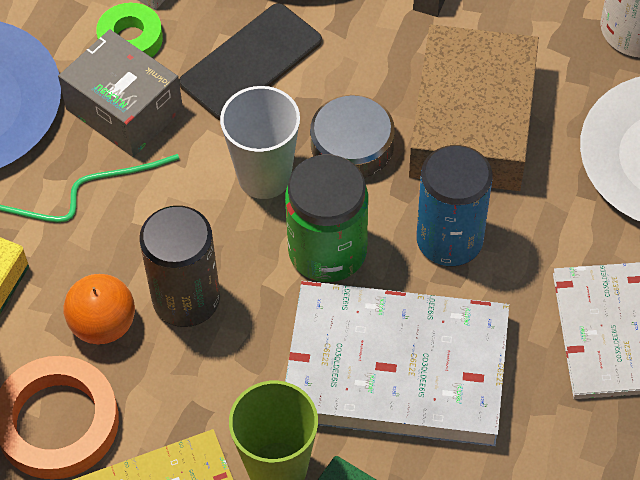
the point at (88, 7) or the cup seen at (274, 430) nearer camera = the cup seen at (274, 430)
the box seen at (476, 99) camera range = 1.66 metres
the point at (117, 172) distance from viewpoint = 1.68 metres
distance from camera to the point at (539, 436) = 1.53 metres
